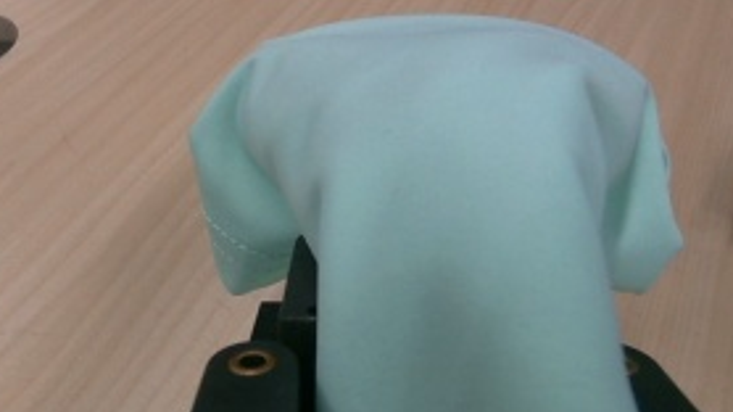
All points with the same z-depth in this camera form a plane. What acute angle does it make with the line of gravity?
53°
